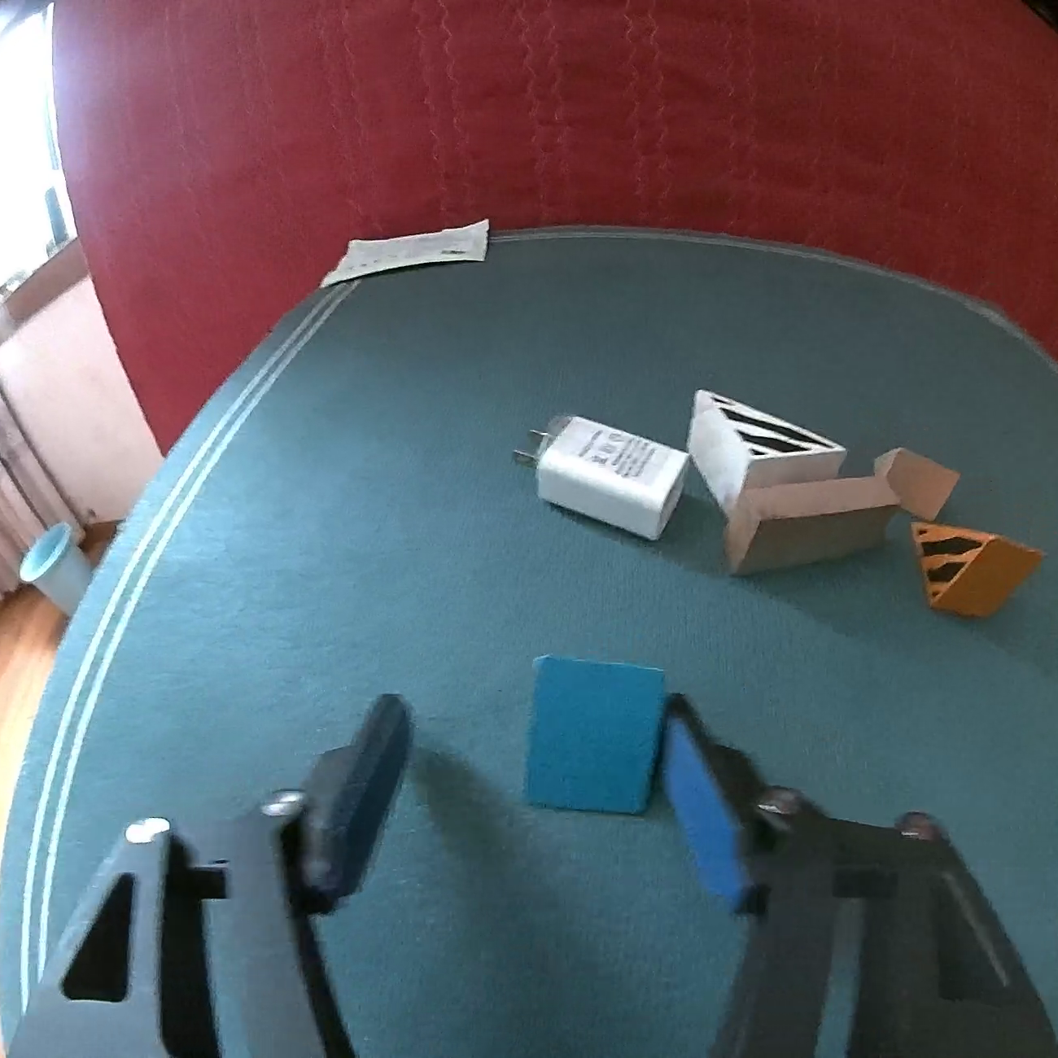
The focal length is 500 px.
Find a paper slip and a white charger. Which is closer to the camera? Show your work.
Paper slip: at (412, 251), depth ≈ 36.7 cm
White charger: at (611, 485), depth ≈ 15.0 cm
Comparison: 15.0 < 36.7
Answer: white charger
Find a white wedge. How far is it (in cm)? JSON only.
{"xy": [762, 452], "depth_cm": 14.0}
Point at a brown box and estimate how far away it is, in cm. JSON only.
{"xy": [810, 530], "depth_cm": 13.3}
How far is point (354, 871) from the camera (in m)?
0.067
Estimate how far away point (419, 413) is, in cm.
21.6
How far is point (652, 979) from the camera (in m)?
0.083
